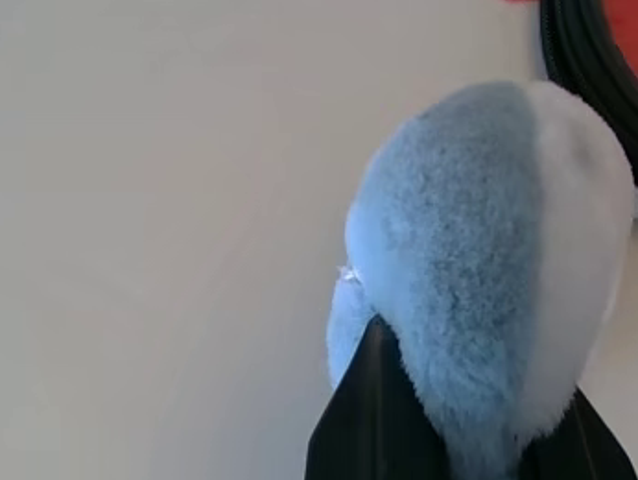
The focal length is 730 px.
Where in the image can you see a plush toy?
(482, 233)

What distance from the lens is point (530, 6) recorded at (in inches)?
7.93

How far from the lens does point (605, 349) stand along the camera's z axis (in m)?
0.167

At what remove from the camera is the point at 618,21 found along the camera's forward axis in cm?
19.5

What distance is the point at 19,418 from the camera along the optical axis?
19.3 cm

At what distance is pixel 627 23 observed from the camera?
0.194 metres

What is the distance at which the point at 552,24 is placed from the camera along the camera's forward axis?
200 mm

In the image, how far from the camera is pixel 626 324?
16.8 cm
